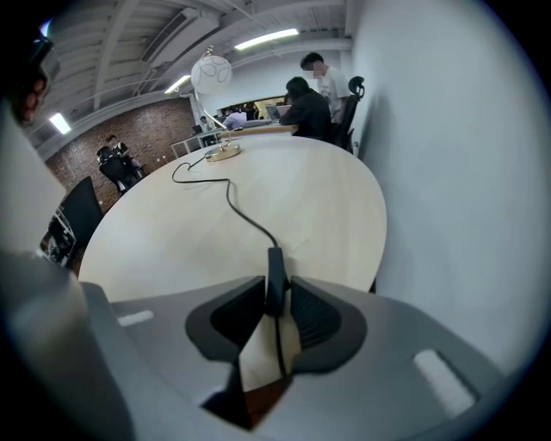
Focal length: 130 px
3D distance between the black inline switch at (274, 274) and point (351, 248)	4 inches
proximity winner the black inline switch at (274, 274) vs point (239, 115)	the black inline switch at (274, 274)
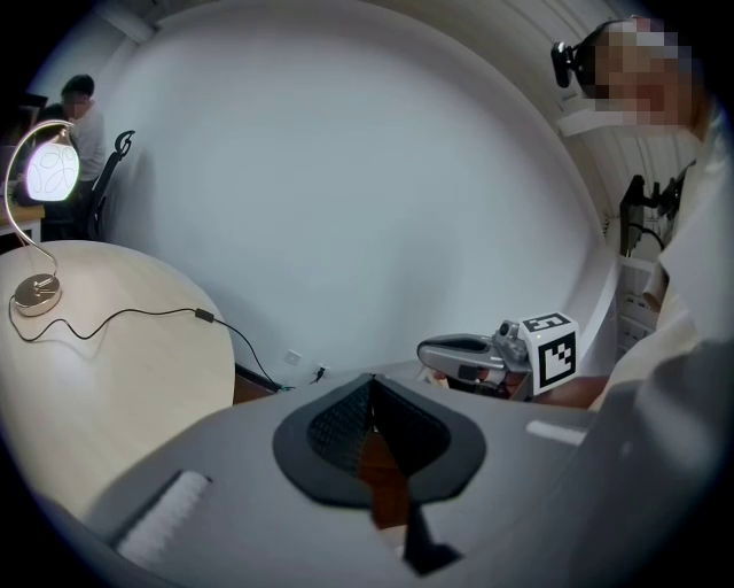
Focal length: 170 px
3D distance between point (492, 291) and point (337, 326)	37 inches
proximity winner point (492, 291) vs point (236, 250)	point (236, 250)
